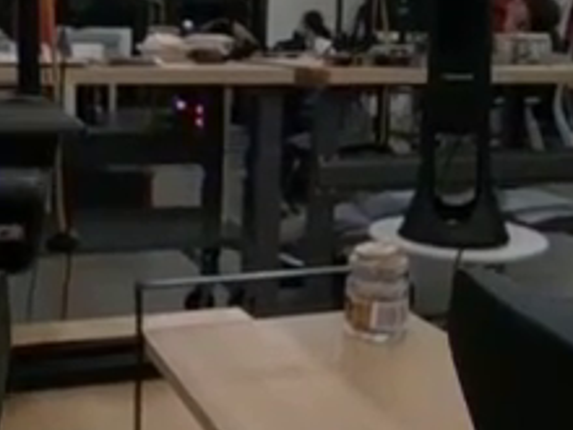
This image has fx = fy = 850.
1. the camera and the spot at pixel (x=246, y=251) more than 7m apart? Write 1 for yes and 0 for no.
0
2. the camera and the spot at pixel (x=201, y=37) more than 2m apart? Write 1 for yes and 0 for no.
1
3. the camera and the spot at pixel (x=105, y=389) more than 0.4m apart? Write 1 for yes and 0 for no.
1
4. the camera and the spot at pixel (x=459, y=131) more than 1m apart? Write 1 for yes and 0 for no.
1
5. the camera and the spot at pixel (x=287, y=220) more than 6.4m apart? Write 1 for yes and 0 for no.
0
6. the camera and the spot at pixel (x=394, y=149) more than 5.1m apart? Write 1 for yes and 0 for no.
0
